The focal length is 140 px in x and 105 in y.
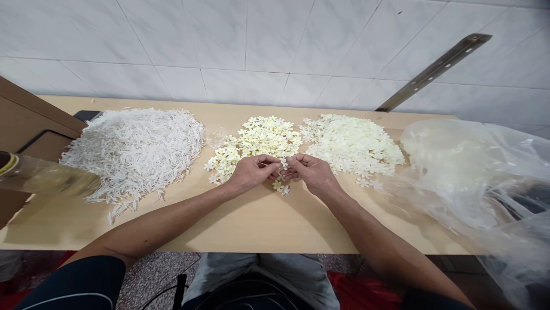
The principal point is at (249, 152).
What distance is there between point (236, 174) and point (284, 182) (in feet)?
0.504

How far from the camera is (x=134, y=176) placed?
1.058ft

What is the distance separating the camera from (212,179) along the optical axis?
35.7cm

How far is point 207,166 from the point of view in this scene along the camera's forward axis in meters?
0.379

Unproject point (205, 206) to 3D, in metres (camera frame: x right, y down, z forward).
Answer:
(-0.082, 0.132, 0.251)

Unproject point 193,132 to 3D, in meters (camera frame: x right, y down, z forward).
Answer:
(-0.182, -0.086, 0.436)

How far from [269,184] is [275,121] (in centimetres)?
29.7

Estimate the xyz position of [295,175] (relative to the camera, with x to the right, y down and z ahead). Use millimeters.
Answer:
(114, 76, 338)

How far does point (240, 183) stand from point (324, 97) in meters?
0.572

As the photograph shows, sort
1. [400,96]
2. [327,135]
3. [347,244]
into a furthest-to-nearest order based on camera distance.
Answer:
[400,96] > [327,135] > [347,244]

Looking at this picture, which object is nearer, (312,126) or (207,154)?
(207,154)

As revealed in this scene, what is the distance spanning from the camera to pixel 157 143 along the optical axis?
368 millimetres

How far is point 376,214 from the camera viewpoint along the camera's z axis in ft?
1.111

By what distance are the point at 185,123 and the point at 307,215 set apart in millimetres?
504

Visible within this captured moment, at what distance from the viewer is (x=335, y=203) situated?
26.4 cm

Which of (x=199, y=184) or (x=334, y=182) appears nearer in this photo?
(x=334, y=182)

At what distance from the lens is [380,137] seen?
44.7cm

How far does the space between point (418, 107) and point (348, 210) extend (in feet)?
2.614

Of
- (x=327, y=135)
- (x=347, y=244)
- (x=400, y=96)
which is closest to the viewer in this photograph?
(x=347, y=244)

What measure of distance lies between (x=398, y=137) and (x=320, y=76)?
0.420m

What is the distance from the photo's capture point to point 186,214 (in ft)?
0.789

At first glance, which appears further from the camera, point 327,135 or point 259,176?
point 327,135

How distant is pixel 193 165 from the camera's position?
38.3 cm
